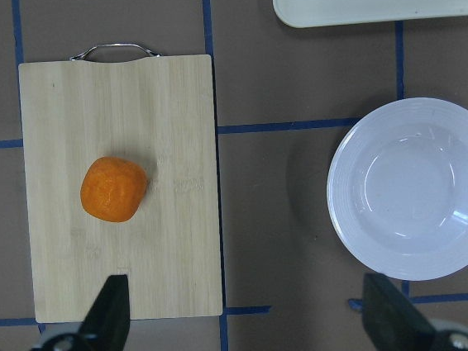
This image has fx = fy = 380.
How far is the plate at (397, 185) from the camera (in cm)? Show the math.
Actual span ≈ 21.9 cm
Opposite edges: (397, 101), (397, 277)
Apparent span = 277 − 101 = 176 px
Distance = focal length × actual span ÷ apparent span = 380 × 21.9 ÷ 176 = 47.3 cm
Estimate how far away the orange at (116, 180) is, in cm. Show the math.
Actual span ≈ 7.6 cm
Opposite edges: (101, 219), (125, 159)
Apparent span = √((125 − 101)² + (219 − 159)²) = 65 px
Distance = focal length × actual span ÷ apparent span = 380 × 7.6 ÷ 65 = 44.4 cm
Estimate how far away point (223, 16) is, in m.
0.494
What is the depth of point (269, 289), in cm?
51.3
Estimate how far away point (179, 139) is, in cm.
49.9
